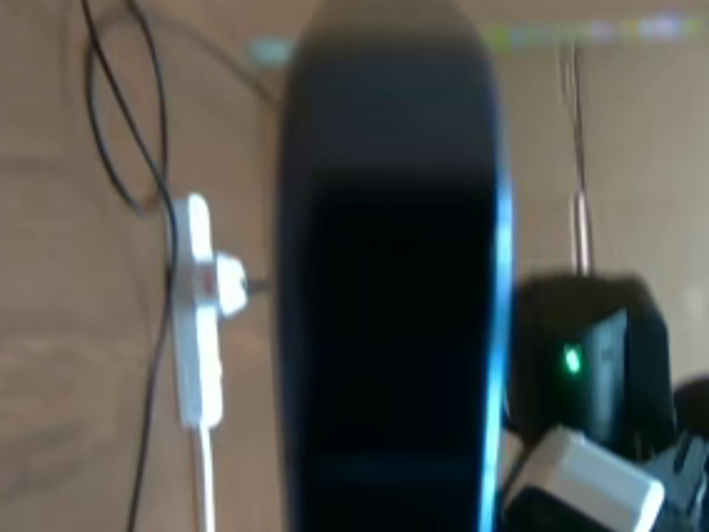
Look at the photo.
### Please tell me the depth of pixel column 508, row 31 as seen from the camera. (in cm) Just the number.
112.1

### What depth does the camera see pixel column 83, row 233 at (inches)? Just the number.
22.5

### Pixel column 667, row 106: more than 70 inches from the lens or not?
no

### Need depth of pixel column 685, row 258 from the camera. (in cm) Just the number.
108.9

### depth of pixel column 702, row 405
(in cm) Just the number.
38.6

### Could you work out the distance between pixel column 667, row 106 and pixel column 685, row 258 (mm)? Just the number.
210

